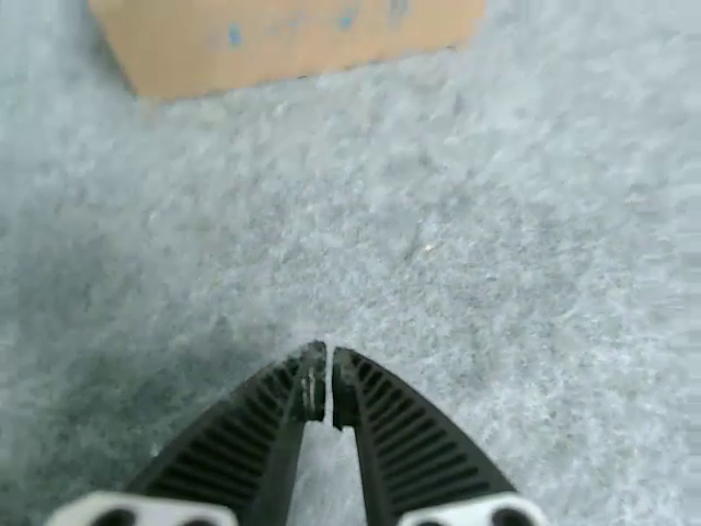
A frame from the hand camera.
The camera sees the surface at (x=452, y=346) at a depth of 17cm.
The surface at (x=357, y=125) has a depth from the camera of 21cm.
The distance from the camera to the surface at (x=221, y=420) is 9cm.
Along the camera's viewing axis, the surface at (x=677, y=75) is 22cm out.
